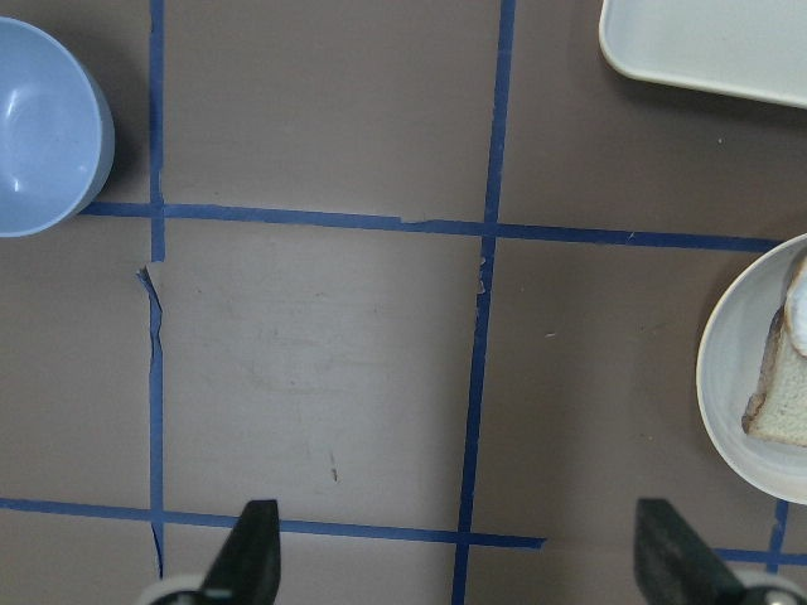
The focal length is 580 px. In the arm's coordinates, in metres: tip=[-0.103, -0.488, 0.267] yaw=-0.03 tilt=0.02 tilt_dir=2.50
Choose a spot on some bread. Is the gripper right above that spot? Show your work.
Bread: pixel (774, 416)
Spot straight below the gripper: (433, 345)
Error right in the picture ≈ 0.243 m
Error up in the picture ≈ -0.052 m
Picture right, in the arm's axes = (cos(yaw), sin(yaw)) = (cos(-0.03), sin(-0.03)) = (1.000, -0.030)
Picture up, in the arm's axes = (-sin(yaw), cos(yaw)) = (0.030, 1.000)
Move = error right * picture right + error up * picture up = 0.243 * (1.000, -0.030) + (-0.052) * (0.030, 1.000) = (0.241, -0.059) m
Target = tip + move = (-0.103, -0.488) + (0.241, -0.059) = (0.138, -0.547) m
Distance to move = sqrt(0.241^2 + (-0.059)^2) = 0.248 m
Lined up (within 0.02 m)? 0.248 >= 0.02, so no
